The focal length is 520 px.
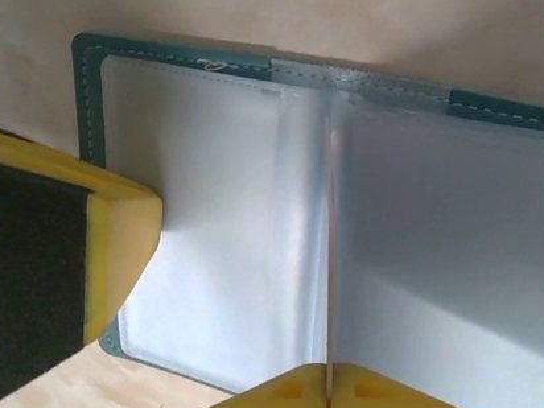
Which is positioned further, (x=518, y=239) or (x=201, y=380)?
(x=201, y=380)

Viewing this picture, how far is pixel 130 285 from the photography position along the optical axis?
130mm

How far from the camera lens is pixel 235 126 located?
12.8cm

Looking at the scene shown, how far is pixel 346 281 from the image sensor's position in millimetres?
134

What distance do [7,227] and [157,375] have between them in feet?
0.34

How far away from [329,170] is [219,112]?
0.03 m

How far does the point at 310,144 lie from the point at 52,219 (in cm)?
5.7

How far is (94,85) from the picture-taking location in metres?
0.15

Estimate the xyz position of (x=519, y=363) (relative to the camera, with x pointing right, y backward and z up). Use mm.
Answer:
(61, -123, -40)

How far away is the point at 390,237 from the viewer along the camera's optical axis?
0.12 meters

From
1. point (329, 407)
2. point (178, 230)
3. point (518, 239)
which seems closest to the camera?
point (329, 407)

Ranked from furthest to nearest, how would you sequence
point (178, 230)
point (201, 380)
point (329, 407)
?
1. point (201, 380)
2. point (178, 230)
3. point (329, 407)

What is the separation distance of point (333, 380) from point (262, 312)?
0.06 m

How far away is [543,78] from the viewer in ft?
0.33

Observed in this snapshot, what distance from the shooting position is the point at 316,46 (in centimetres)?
11.8

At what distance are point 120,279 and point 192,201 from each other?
0.03m

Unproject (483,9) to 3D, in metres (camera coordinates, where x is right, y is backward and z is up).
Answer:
(0.042, -0.099, 0.039)

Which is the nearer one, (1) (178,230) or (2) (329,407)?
(2) (329,407)

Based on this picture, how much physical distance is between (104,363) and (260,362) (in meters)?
0.07

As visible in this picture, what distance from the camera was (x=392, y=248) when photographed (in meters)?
0.13

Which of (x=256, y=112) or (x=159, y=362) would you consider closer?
(x=256, y=112)

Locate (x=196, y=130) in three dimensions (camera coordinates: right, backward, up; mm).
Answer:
(-19, -134, 19)

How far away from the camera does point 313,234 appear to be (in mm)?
129
